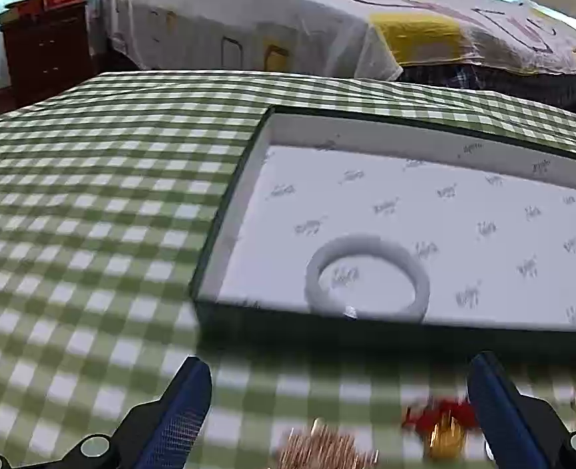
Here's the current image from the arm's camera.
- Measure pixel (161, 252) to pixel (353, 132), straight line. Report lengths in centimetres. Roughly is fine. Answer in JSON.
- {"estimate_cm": 18}
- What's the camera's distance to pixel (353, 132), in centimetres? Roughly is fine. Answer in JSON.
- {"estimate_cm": 33}
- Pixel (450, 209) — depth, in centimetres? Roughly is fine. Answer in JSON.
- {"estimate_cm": 28}
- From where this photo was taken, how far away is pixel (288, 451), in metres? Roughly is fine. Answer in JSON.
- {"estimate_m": 0.15}
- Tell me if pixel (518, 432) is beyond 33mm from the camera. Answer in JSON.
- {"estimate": true}
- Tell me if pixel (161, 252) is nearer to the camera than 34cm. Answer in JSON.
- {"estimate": true}
